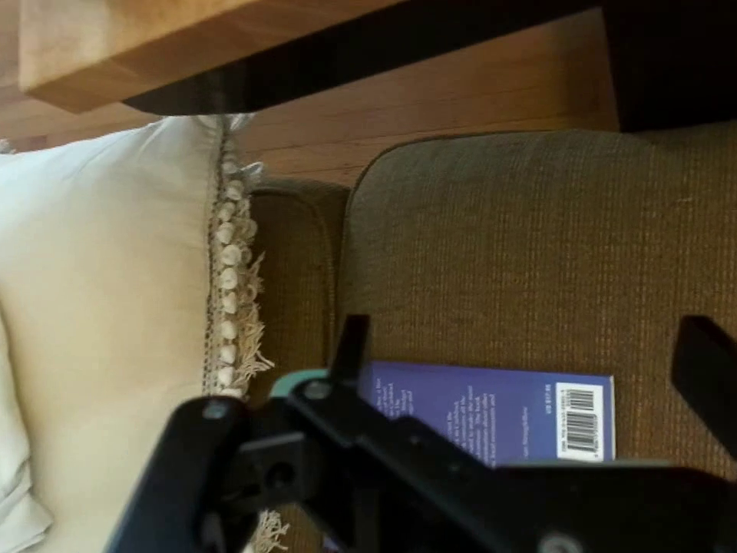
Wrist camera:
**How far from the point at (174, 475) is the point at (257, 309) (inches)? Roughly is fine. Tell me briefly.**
The 3D distance between the point at (257, 309) and the point at (174, 475) comes to 15 inches.

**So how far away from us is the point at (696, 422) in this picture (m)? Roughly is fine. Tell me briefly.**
Looking through the camera, the point at (696, 422) is about 0.34 meters away.

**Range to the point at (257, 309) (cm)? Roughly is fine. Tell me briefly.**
The point at (257, 309) is at a depth of 47 centimeters.

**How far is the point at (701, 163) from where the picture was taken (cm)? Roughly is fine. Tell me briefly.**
The distance from the camera to the point at (701, 163) is 35 centimeters.

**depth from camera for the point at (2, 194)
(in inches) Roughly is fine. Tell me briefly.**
The z-distance from the camera to the point at (2, 194) is 18 inches.

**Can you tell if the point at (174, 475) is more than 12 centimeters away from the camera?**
No.

